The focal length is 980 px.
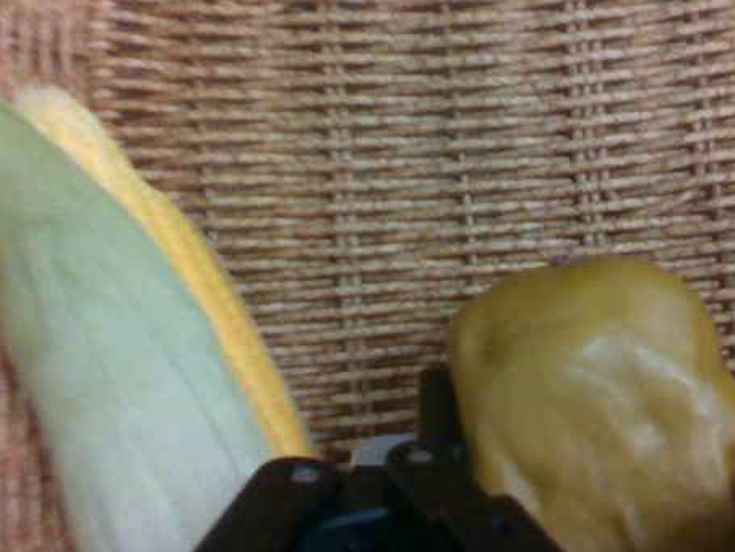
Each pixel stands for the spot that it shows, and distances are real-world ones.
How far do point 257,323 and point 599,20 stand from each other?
0.361 feet

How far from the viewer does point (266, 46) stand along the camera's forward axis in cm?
24.2

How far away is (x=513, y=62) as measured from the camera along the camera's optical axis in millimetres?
234

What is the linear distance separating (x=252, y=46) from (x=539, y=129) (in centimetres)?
7.4

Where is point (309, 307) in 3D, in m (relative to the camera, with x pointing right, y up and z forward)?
(-0.014, -0.008, 0.238)

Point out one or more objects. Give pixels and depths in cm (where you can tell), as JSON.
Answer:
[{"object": "yellow pepper", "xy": [609, 413]}, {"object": "corn", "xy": [122, 356], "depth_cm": 20.1}]

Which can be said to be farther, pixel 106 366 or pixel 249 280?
pixel 249 280

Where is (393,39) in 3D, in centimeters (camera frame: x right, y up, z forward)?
(0.6, 5.8, 23.8)

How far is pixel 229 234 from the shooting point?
9.51 inches

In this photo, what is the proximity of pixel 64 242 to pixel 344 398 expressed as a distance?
74 mm

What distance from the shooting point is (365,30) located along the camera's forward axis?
23.9 cm

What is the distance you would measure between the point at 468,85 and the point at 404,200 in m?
0.032

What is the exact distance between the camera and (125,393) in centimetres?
19.9

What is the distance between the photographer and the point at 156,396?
0.199 meters

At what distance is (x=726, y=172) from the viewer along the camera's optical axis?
0.226 metres

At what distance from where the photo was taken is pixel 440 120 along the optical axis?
236 mm
